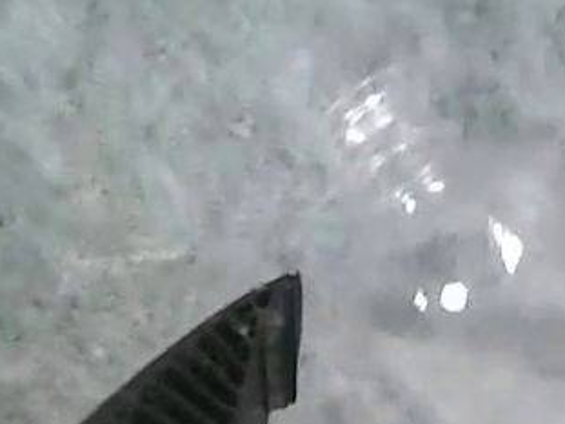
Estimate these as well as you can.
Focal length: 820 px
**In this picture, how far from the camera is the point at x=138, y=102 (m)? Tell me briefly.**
The estimated depth of the point at x=138, y=102 from the camera is 0.143 m.

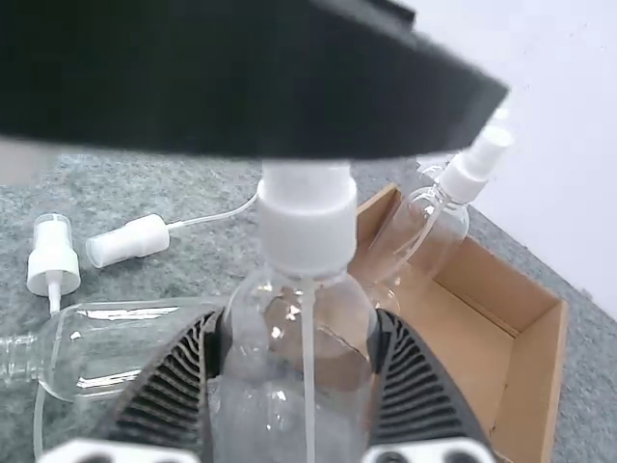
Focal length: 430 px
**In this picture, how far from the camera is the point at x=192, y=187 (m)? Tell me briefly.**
The estimated depth of the point at x=192, y=187 from the camera is 0.327 m.

